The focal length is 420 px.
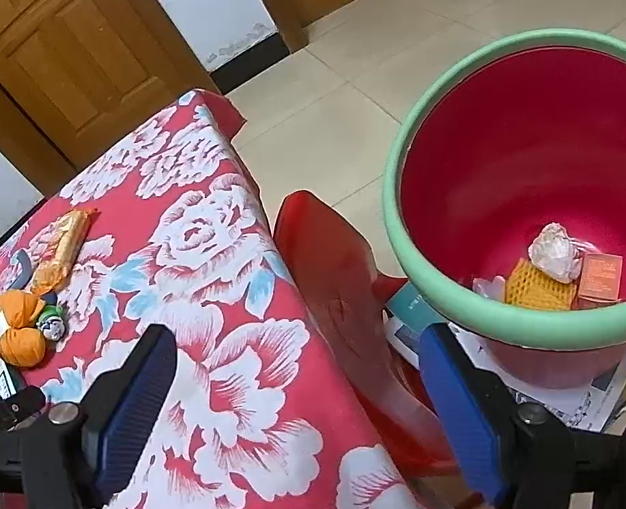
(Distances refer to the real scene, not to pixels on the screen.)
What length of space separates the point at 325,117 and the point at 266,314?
1186mm

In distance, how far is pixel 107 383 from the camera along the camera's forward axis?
8.6cm

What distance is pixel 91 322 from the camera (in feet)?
0.938

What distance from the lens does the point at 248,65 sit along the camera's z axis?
167.9 cm

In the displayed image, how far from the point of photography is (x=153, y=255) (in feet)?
0.978

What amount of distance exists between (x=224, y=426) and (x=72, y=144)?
214.0 centimetres

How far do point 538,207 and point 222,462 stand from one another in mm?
397

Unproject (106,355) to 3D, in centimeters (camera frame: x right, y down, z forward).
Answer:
(-14.0, 7.2, 25.7)

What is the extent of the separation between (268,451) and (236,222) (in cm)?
15.4

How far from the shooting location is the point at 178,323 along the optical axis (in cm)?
24.5

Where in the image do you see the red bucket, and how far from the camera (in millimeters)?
[553,149], 346 millimeters

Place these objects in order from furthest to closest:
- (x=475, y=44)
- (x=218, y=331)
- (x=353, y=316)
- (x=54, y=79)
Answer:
(x=54, y=79)
(x=475, y=44)
(x=353, y=316)
(x=218, y=331)

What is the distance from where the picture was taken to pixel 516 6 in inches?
49.53

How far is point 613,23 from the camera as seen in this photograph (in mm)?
995

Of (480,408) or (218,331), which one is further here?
(218,331)

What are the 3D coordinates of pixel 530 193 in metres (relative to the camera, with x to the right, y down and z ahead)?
(0.230, -0.061, 0.397)

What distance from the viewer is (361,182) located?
3.506 feet

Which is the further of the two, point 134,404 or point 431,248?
point 431,248
